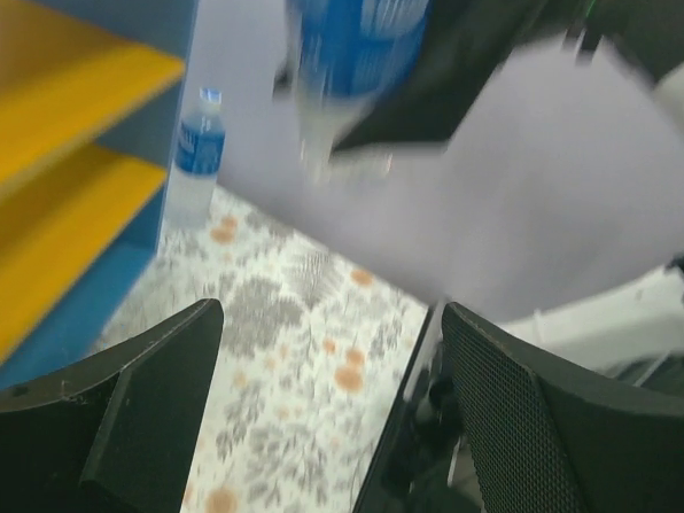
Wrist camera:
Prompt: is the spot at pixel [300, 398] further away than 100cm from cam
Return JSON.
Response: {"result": false}

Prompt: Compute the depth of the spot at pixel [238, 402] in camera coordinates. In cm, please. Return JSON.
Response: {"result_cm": 50.1}

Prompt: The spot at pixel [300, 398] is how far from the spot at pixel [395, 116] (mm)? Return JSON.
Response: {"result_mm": 395}

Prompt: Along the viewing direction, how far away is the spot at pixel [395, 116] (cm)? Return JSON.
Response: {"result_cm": 23.2}

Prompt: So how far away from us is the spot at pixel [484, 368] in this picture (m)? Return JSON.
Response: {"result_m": 0.107}

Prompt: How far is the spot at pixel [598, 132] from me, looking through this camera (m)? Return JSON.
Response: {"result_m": 0.606}

